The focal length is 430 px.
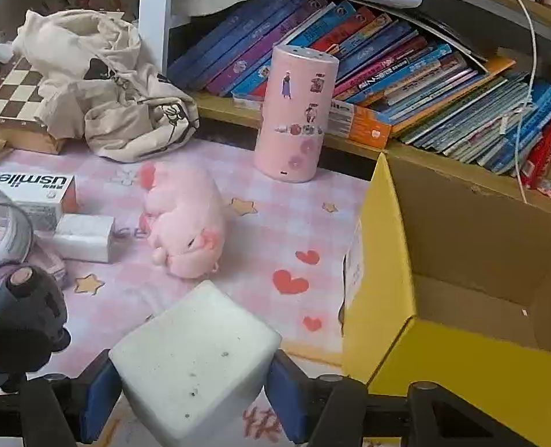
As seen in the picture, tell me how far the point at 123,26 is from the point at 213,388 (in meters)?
0.583

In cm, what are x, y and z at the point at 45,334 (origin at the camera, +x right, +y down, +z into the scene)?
(-9.5, 4.6, 15.7)

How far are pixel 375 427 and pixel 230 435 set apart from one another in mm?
196

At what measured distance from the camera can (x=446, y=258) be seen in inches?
16.83

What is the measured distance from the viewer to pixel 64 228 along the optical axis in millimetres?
345

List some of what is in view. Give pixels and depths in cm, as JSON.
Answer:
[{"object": "open yellow box", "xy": [494, 310], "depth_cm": 42.2}, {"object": "white foam cube", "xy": [194, 363], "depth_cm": 12.3}]

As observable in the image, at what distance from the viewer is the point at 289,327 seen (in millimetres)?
345

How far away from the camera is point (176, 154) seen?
559 millimetres

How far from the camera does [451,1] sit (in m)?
0.596

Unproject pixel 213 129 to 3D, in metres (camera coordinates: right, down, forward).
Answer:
(-0.092, -0.143, 0.641)

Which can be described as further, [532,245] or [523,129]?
[523,129]

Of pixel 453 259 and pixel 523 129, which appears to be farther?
pixel 523 129

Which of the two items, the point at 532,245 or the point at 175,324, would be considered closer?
the point at 175,324

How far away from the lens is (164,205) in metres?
0.351

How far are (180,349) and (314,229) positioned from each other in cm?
35.8

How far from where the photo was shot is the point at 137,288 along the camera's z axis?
0.342 metres

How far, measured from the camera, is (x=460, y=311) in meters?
0.410

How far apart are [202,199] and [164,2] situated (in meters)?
0.332
